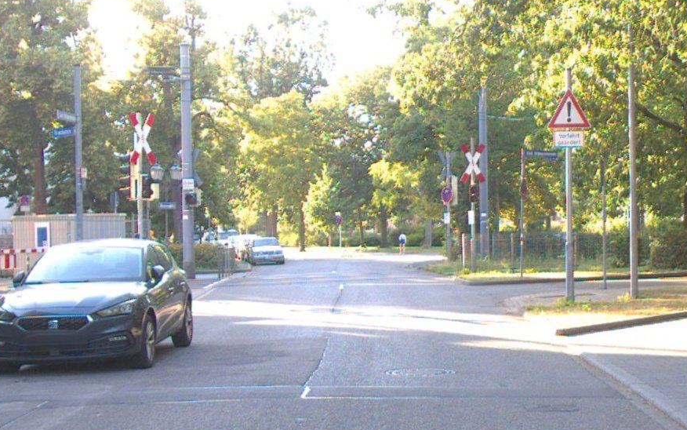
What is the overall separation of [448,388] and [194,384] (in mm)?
2662

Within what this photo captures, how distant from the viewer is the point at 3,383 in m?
14.2

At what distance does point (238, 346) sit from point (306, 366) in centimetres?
330

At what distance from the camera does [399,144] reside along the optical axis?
5759 centimetres

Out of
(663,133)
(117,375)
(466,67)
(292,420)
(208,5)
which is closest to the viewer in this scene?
(292,420)

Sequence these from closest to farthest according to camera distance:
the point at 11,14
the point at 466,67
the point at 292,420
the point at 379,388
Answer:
1. the point at 292,420
2. the point at 379,388
3. the point at 466,67
4. the point at 11,14

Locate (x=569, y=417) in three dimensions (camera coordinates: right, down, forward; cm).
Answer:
(190, 162, 1052)

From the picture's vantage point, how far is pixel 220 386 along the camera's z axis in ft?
42.1

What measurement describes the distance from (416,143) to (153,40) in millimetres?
15212

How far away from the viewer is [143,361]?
48.9 feet

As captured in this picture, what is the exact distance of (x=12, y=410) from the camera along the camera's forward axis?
11876mm

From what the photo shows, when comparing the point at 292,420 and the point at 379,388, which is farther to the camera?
the point at 379,388

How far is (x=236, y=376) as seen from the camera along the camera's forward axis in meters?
13.7

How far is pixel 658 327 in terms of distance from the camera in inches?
745

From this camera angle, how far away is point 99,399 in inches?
484

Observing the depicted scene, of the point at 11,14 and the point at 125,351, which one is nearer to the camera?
the point at 125,351

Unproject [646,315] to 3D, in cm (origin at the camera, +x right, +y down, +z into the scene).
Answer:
(494, 156, 2031)

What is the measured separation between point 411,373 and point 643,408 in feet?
11.4

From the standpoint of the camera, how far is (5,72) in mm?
57968

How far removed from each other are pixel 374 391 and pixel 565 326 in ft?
23.8

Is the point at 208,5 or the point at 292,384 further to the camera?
the point at 208,5

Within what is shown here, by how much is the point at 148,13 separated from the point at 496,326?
140ft

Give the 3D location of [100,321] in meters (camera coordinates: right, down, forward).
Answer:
(-2.67, 1.12, 14.35)
